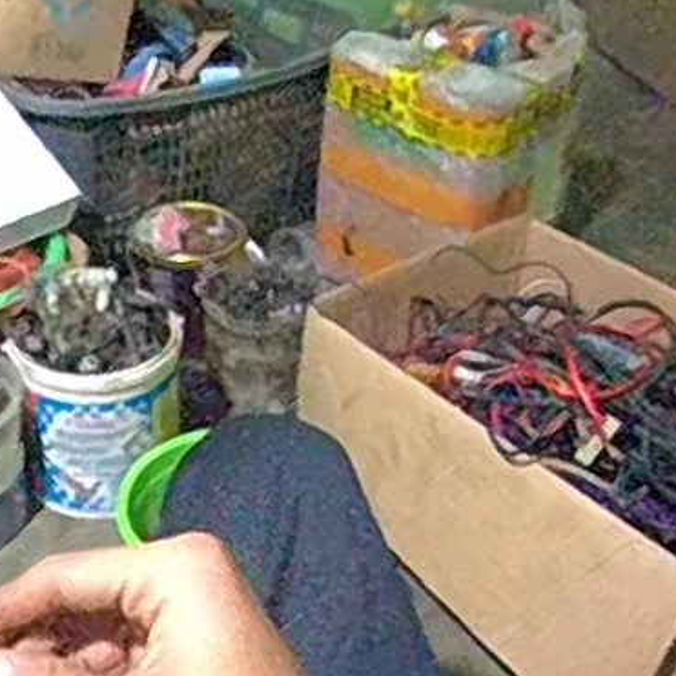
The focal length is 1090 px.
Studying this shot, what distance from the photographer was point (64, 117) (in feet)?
4.43

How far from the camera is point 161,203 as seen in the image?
1.41 meters

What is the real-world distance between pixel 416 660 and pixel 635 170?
1.08 m

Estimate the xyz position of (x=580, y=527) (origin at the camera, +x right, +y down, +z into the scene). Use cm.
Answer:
(19.5, 15.3, 90.1)

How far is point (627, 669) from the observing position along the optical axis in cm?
91.2

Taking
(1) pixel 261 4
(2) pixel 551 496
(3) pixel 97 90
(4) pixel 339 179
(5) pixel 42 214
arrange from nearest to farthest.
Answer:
(2) pixel 551 496 < (5) pixel 42 214 < (3) pixel 97 90 < (4) pixel 339 179 < (1) pixel 261 4

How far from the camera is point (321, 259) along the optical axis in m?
1.54

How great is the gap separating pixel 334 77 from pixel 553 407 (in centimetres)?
61.3

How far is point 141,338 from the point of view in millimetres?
1118

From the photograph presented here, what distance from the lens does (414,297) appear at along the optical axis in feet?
3.95

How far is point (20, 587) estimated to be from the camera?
330mm

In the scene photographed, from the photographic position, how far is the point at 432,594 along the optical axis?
1019 mm

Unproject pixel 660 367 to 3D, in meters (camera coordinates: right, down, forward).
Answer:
(0.307, 0.028, 1.073)

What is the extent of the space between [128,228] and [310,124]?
0.28 meters

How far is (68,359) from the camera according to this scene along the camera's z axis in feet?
3.49

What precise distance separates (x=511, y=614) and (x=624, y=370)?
9.79 inches

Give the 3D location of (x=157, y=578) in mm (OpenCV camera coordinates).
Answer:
(-55, 73, 326)

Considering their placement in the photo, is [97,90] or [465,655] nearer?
[465,655]

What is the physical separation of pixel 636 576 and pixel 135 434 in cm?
50.8

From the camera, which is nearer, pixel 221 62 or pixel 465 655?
pixel 465 655

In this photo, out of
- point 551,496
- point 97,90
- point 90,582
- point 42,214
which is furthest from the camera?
point 97,90

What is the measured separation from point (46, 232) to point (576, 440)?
62.9 cm

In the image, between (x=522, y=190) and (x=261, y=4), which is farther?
(x=261, y=4)
